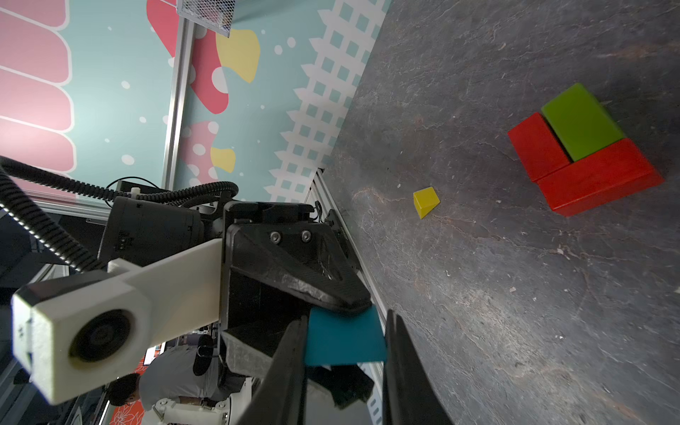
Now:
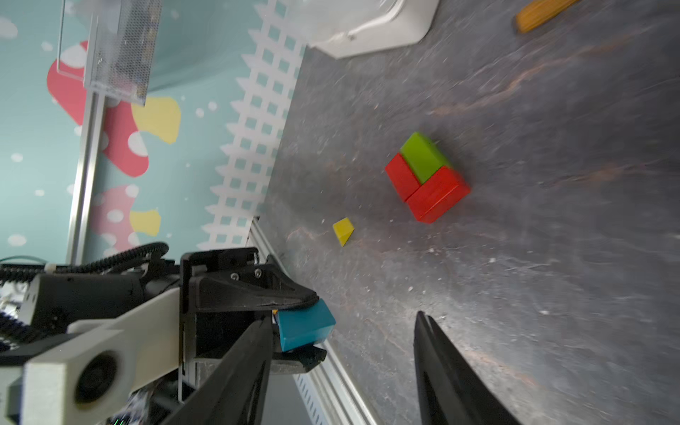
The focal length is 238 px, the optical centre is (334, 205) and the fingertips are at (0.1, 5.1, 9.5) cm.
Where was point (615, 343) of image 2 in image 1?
out of view
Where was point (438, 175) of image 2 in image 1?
[608, 153]
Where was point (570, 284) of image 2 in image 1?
out of view
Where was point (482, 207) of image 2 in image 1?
[676, 210]
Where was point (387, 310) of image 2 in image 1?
[472, 304]
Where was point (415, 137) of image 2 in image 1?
[576, 92]
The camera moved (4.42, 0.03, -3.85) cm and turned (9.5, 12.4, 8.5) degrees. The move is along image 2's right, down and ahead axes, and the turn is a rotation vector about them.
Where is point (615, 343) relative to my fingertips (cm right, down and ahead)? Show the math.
Match in image 1: out of view, so can't triangulate
Depth ≈ 17.0 cm
Right of the camera ≈ 20.1 cm
Down from the camera ≈ 9.2 cm
Offset = (right, down, depth) - fingertips = (20.1, 9.2, 17.0) - (0.1, 5.1, 9.5) = (20.0, 4.1, 7.5) cm
Between the fingers? no
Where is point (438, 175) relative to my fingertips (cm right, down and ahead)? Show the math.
Match in image 1: (608, 153)
Lens distortion: small
Corrected for the turn = (608, 153) rotated by (-9.5, -12.4, -8.5) degrees = (500, 171)
Parallax in x = 500 - 438 = 62 px
Pixels from centre = 500 - 334 = 166 px
Depth = (focal length * move right - pixels from centre * move ahead) / parallax = (238 * 4.42 - 166 * (-3.85)) / 62 = (1051.96 - (-639.1)) / 62 = 1691.06 / 62 = 27.3 cm
Right of the camera ≈ 11.9 cm
Down from the camera ≈ -3.2 cm
Offset = (right, down, depth) - fingertips = (11.9, -3.2, 27.3) - (0.1, 5.1, 9.5) = (11.8, -8.3, 17.8) cm
Between the fingers? no
